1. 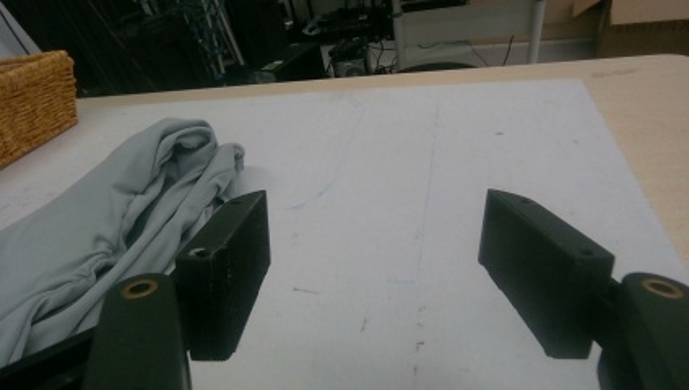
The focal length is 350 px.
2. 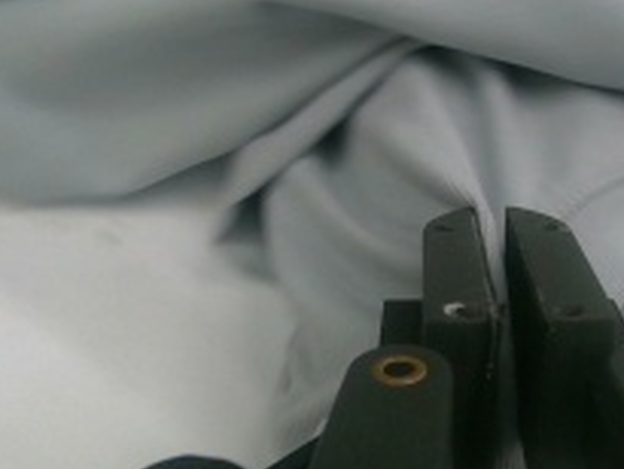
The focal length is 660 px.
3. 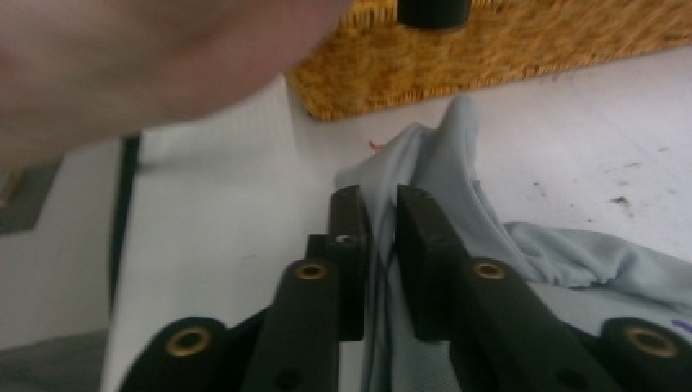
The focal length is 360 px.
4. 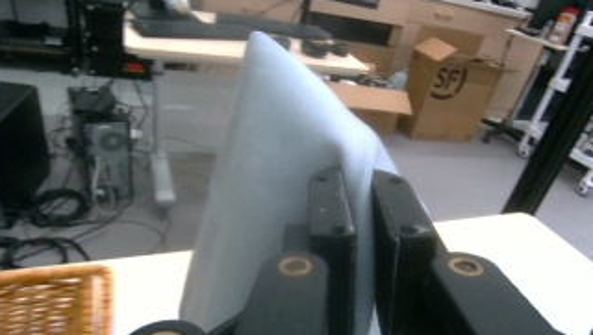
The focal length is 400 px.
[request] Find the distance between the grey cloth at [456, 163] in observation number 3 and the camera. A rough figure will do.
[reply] 16cm
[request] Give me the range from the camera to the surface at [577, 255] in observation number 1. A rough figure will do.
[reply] 7cm
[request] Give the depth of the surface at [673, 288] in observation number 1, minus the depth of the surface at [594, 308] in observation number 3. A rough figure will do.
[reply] -8cm
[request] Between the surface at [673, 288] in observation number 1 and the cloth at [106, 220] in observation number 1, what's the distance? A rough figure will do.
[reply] 28cm
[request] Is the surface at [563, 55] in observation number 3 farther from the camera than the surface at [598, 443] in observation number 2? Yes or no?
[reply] yes
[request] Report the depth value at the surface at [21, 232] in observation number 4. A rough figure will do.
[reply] 133cm
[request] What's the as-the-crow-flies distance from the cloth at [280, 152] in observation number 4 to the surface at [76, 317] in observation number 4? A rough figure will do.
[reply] 26cm
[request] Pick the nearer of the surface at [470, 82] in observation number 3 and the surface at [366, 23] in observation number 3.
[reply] the surface at [366, 23] in observation number 3
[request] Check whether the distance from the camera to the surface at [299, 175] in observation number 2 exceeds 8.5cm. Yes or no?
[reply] yes
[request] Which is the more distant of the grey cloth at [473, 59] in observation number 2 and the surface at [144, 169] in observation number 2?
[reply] the surface at [144, 169] in observation number 2
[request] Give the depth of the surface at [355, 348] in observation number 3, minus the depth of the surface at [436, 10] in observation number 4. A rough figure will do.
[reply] -255cm
